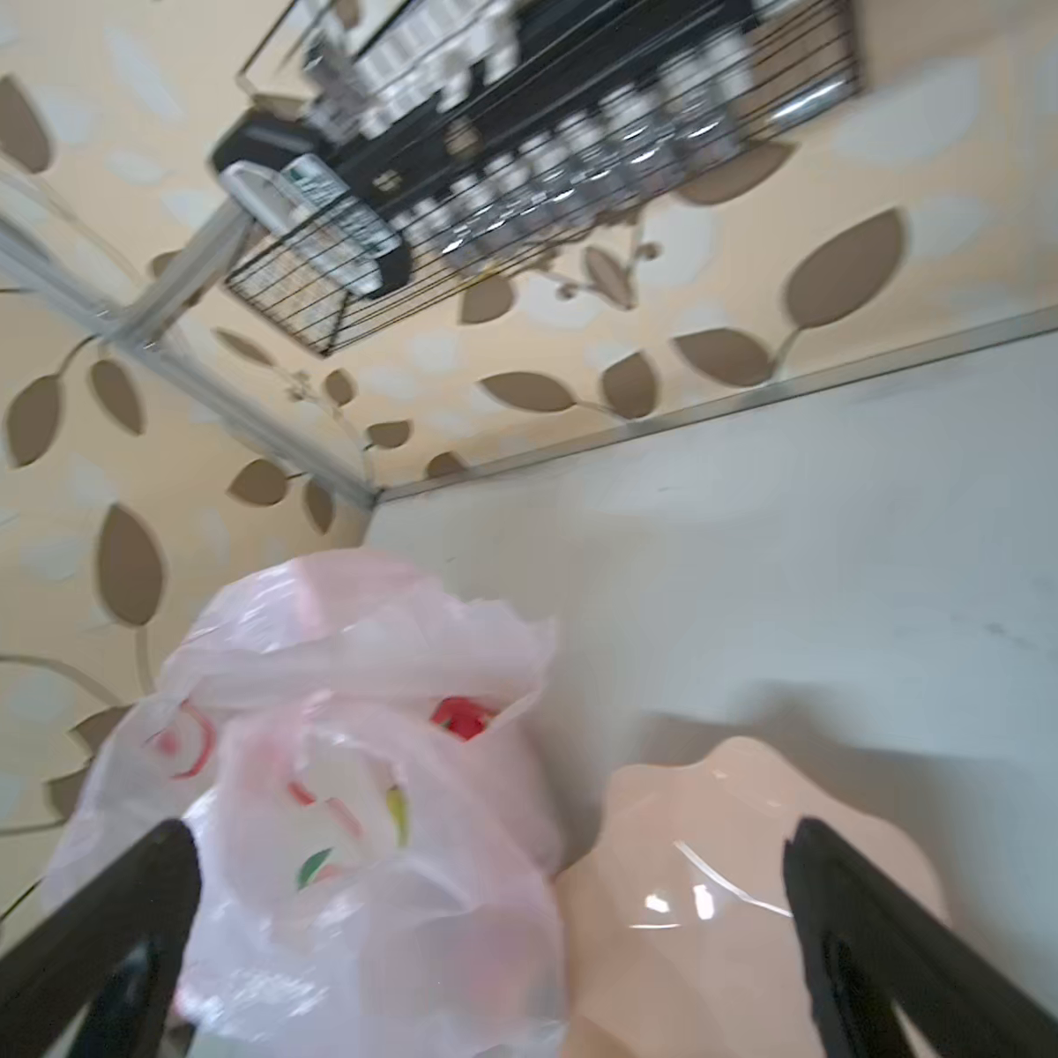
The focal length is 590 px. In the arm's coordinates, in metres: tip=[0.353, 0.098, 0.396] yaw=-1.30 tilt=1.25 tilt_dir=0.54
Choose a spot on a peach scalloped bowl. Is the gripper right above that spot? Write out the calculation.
Peach scalloped bowl: at (674, 901)
Spot straight below the gripper: (911, 981)
Gap right in the picture ≈ -0.127 m
Gap up in the picture ≈ 0.047 m
Picture right, in the arm's axes = (cos(yaw), sin(yaw)) = (cos(-1.30), sin(-1.30)) = (0.267, -0.964)
Picture up, in the arm's axes = (-sin(yaw), cos(yaw)) = (0.964, 0.267)
Move = gap right · picture right + gap up · picture up = -0.127 · (0.267, -0.964) + 0.047 · (0.964, 0.267) = (0.011, 0.135) m
New position = tip + move = (0.353, 0.098) + (0.011, 0.135) = (0.364, 0.233) m
Length of the move = √(0.011² + 0.135²) = 0.135 m
Lined up (within 0.02 m)? 0.135 ≥ 0.02, so no
